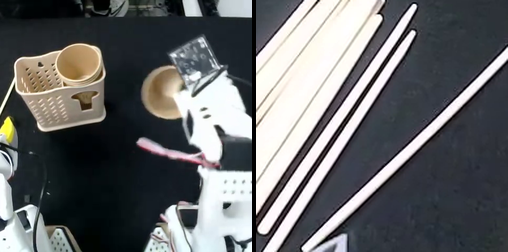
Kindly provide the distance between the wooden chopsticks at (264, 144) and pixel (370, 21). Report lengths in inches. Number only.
4.5
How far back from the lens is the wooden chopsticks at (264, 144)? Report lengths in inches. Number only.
12.7
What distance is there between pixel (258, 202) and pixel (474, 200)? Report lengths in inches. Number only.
4.4
